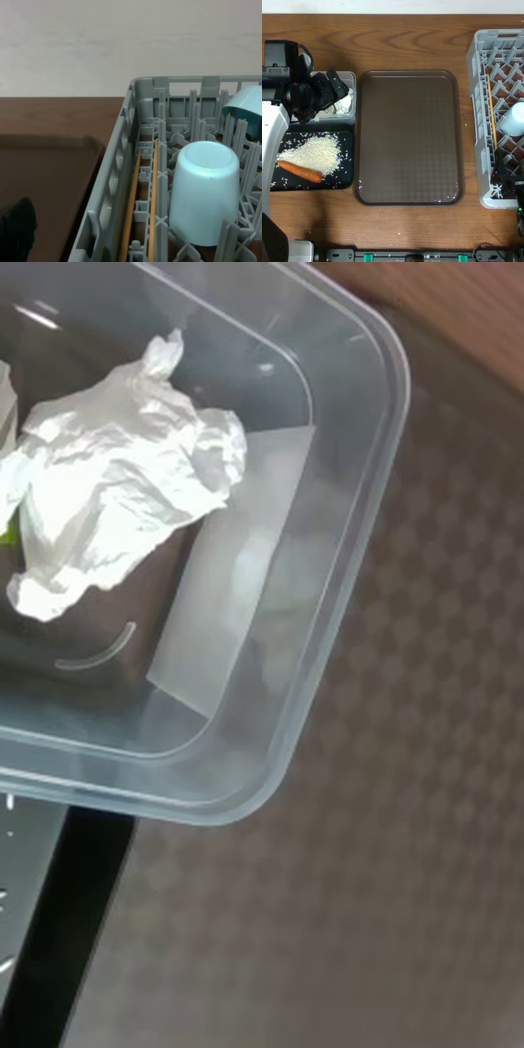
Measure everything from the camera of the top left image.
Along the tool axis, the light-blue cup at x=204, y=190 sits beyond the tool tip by 0.094 metres.
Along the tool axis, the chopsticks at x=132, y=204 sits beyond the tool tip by 0.152 metres.
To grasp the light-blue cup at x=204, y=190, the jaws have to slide right.
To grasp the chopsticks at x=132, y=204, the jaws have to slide left.
